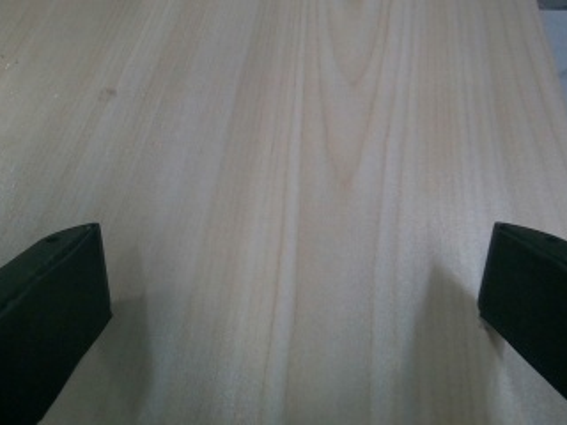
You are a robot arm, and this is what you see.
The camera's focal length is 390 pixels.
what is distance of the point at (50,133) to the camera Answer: 116 millimetres
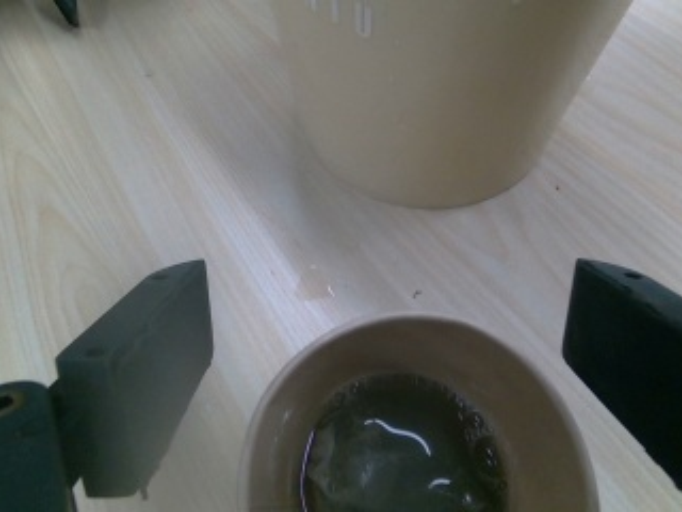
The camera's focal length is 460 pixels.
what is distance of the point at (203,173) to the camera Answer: 235 millimetres
